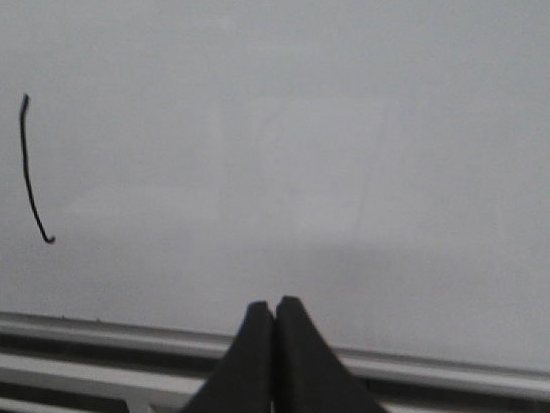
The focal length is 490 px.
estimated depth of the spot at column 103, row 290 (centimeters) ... 33.6
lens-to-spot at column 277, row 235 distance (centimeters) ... 27.8
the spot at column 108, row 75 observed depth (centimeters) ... 26.4
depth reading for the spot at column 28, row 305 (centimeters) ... 36.4
